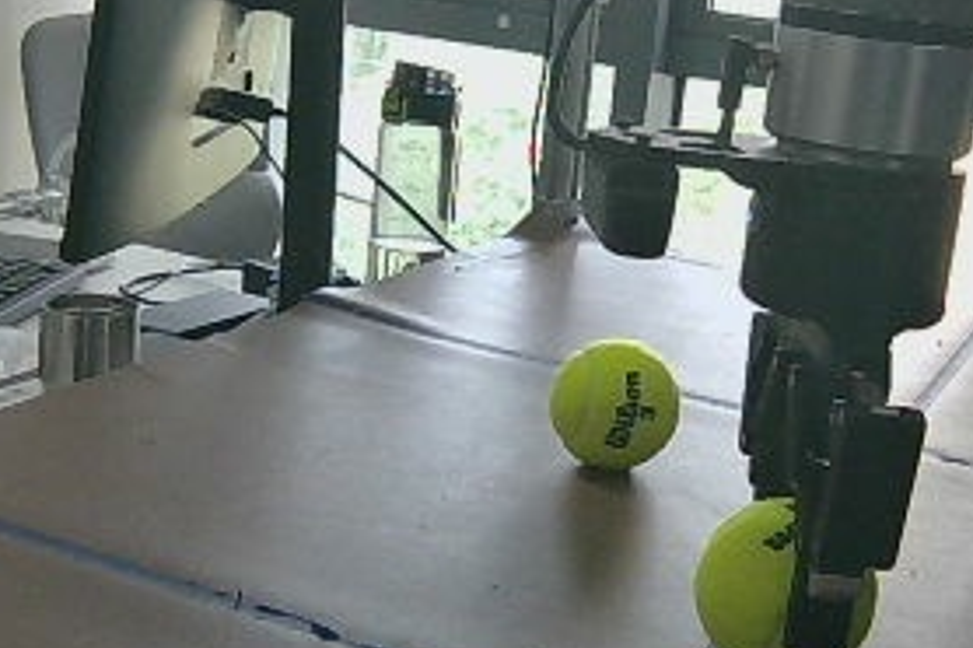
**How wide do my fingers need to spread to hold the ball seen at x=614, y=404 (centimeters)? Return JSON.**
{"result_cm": 6.4}

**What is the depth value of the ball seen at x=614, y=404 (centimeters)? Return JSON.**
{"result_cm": 82.1}

